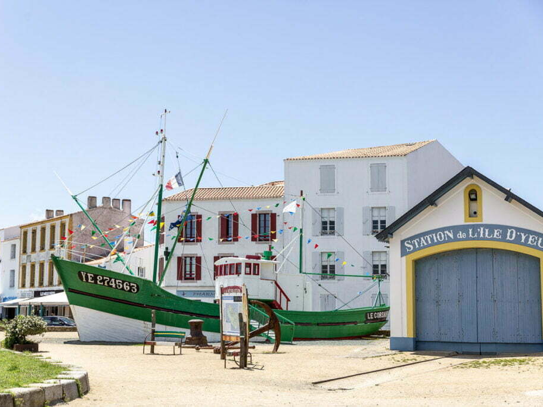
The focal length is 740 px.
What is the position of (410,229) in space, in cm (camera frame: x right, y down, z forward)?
(411, 77, 2179)

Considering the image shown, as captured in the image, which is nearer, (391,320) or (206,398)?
(206,398)

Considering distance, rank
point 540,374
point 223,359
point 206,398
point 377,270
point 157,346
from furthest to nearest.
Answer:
point 377,270, point 157,346, point 223,359, point 540,374, point 206,398

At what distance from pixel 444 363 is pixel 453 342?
3.24 metres

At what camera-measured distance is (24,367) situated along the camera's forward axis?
44.1 ft

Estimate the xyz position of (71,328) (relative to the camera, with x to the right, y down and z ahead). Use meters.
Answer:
(-11.29, 7.02, 41.48)

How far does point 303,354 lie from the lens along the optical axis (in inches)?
872

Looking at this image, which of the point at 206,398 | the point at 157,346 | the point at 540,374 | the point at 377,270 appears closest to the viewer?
the point at 206,398

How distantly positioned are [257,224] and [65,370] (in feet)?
111

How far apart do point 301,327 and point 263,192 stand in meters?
18.0

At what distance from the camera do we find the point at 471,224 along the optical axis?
21.0 m

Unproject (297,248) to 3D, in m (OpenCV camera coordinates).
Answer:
(1.53, 2.67, 44.09)

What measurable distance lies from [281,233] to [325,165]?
16.2ft

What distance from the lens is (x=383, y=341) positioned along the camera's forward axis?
29390mm

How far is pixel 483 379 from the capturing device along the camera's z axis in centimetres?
1431

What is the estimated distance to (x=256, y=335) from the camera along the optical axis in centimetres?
2028

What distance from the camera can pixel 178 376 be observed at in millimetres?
15647

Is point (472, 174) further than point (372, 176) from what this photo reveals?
No

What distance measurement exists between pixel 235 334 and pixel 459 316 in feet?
21.0

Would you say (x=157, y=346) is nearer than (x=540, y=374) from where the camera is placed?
No

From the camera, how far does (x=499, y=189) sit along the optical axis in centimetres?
2065

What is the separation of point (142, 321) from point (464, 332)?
13.7 meters

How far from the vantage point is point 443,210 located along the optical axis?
21474mm
